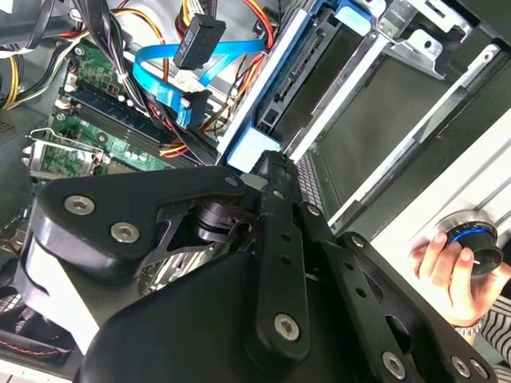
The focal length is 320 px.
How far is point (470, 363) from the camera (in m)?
0.081
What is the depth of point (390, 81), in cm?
24.6
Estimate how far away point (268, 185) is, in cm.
12.4
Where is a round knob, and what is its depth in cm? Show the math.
Pixel: (473, 238)
Opposite edges: (455, 211), (495, 268)
Size in the image = √((495 − 455)² + (268 − 211)²) = 70 px
Physical size ≈ 7.7 cm
Depth = focal length × physical size / size in the image = 320 × 7.7 / 70 = 35.2 cm
